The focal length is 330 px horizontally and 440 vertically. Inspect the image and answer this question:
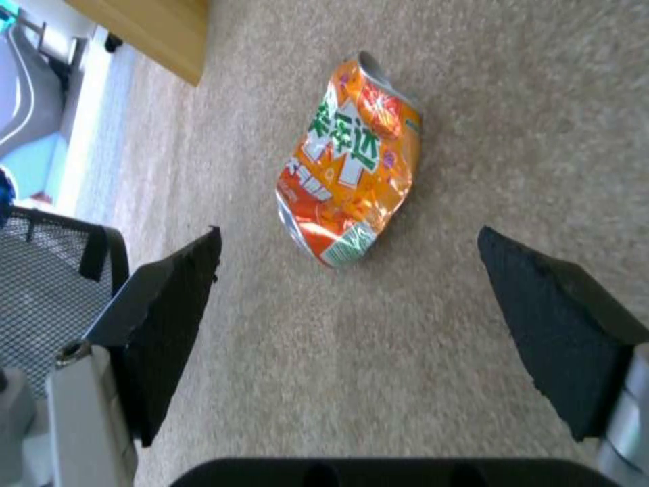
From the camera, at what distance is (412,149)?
19.6cm

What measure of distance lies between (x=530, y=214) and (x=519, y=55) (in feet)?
0.232

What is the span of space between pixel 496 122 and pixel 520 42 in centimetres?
3.6

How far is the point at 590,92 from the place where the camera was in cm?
15.7

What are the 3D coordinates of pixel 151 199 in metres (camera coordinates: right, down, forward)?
(-0.354, -0.064, 0.668)

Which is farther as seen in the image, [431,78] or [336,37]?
[336,37]

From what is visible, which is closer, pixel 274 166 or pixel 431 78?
pixel 431 78

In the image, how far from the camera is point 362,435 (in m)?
0.214

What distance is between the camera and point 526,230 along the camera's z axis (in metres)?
0.166

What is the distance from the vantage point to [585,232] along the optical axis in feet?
0.489

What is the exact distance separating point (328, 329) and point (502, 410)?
0.125 meters

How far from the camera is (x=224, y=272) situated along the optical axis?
0.387m

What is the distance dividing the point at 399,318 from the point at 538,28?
5.79 inches

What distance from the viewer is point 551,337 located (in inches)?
3.40

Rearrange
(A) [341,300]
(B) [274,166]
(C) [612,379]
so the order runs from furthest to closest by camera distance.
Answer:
1. (B) [274,166]
2. (A) [341,300]
3. (C) [612,379]

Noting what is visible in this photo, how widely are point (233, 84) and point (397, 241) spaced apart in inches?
13.58

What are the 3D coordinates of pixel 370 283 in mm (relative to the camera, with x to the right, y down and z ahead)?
(32, 22, 232)

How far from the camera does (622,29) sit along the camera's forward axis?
152mm

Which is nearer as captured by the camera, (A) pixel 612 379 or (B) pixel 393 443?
(A) pixel 612 379

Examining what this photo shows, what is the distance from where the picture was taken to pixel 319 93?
0.314 metres

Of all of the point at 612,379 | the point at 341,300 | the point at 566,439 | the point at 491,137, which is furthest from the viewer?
the point at 341,300

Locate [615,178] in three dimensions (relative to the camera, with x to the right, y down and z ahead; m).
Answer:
(0.130, -0.021, 0.145)

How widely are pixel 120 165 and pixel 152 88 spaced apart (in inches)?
9.59
